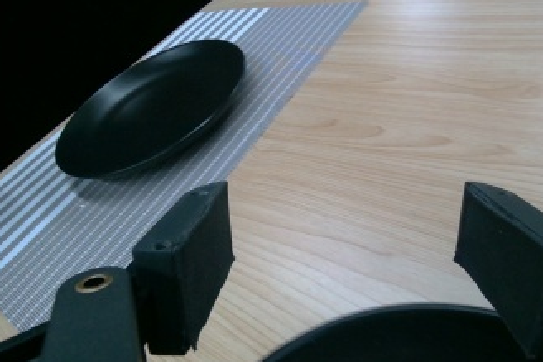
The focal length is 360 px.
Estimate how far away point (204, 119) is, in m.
0.345
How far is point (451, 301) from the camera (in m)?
0.178
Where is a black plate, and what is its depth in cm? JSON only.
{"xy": [151, 104], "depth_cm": 39.9}
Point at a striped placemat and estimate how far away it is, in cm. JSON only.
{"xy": [72, 225], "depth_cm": 31.1}
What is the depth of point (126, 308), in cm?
5.8
